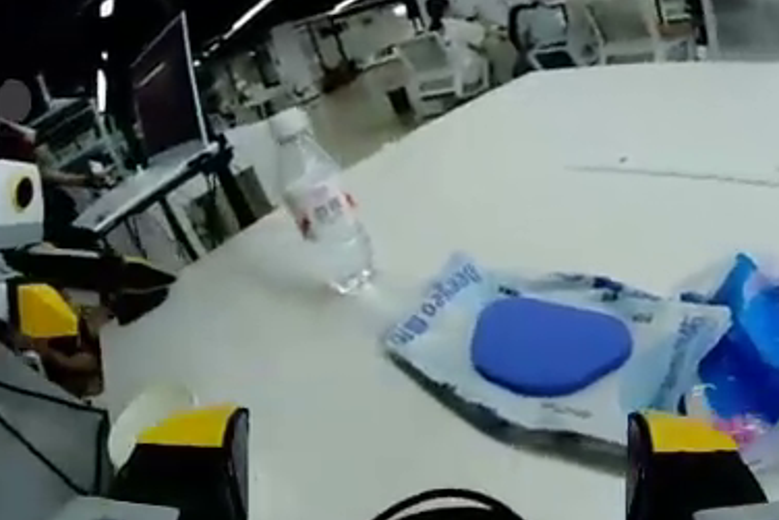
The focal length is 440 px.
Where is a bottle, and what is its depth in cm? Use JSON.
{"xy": [313, 193], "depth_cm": 37.0}
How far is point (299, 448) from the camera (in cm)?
25.0
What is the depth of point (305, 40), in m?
4.968
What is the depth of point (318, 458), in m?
0.238
